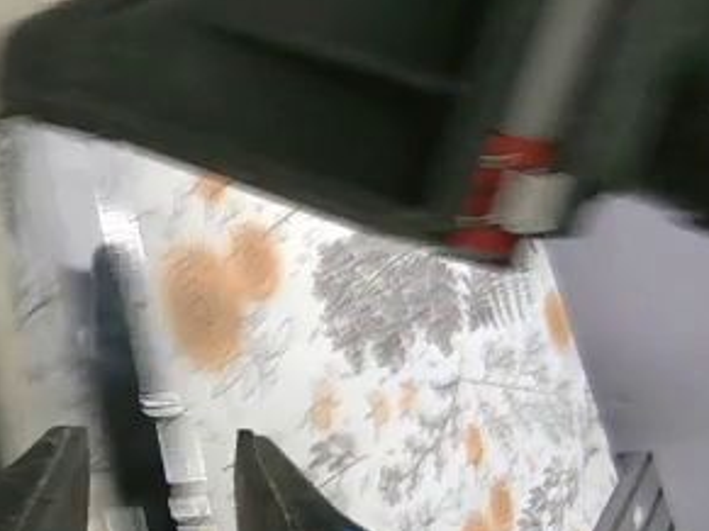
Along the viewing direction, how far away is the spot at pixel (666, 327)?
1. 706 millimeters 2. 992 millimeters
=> 1.
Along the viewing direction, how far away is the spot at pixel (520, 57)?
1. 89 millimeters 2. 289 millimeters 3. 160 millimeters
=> 3.
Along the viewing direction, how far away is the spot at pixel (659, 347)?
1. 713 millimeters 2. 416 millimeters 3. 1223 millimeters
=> 1.
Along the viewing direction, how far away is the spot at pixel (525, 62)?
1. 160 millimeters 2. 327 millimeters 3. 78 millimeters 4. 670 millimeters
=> 1.
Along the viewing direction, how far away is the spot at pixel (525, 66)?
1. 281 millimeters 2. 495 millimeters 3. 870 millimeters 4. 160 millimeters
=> 4.
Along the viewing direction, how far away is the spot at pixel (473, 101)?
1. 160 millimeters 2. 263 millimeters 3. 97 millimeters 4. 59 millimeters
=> 1.
